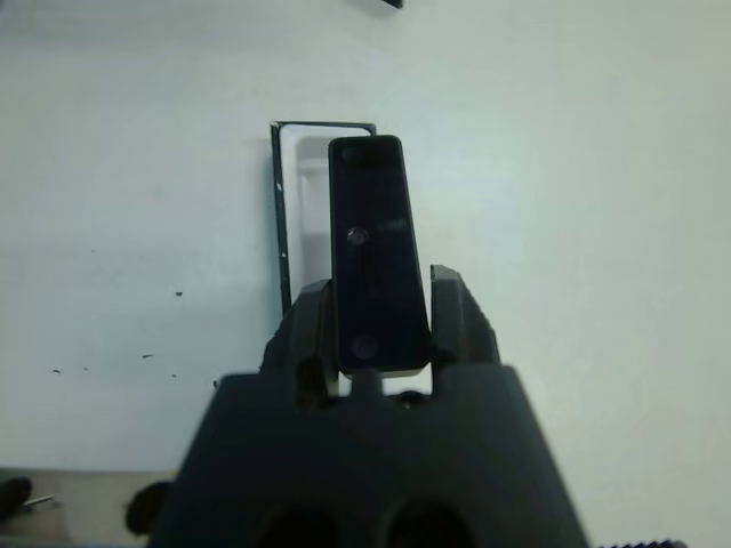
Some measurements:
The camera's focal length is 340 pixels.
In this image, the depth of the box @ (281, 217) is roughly 154 mm.
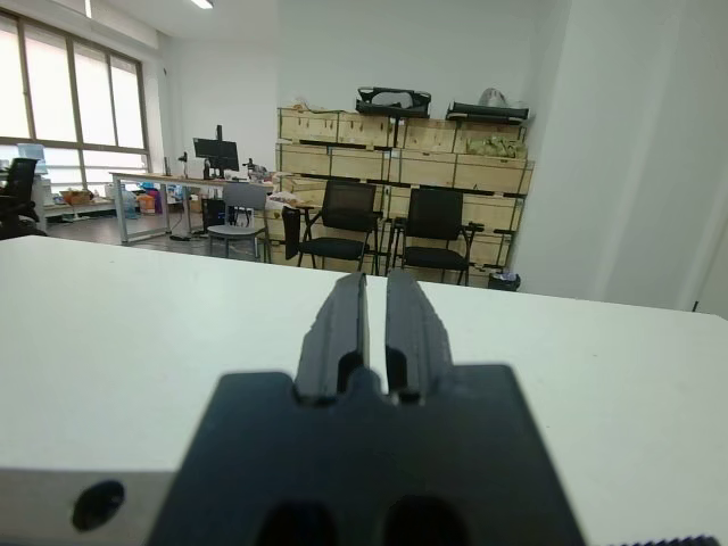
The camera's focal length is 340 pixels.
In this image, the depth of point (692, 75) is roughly 2127 mm.
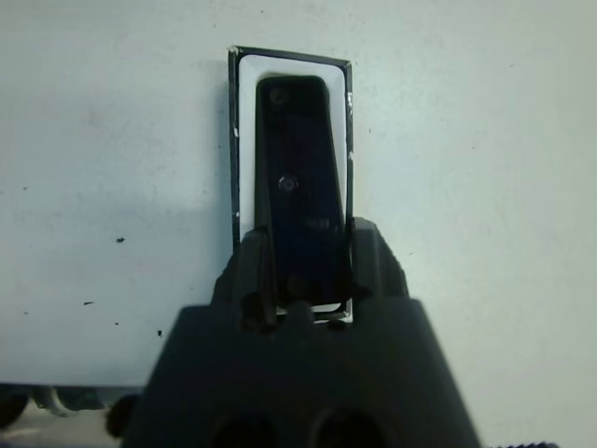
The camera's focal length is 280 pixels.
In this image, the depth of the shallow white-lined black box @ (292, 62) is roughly 107 mm.
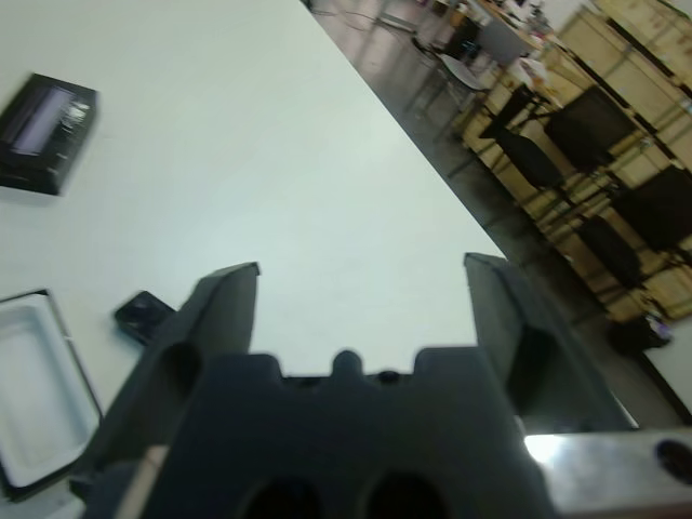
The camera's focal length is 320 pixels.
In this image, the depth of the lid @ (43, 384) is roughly 185 mm.
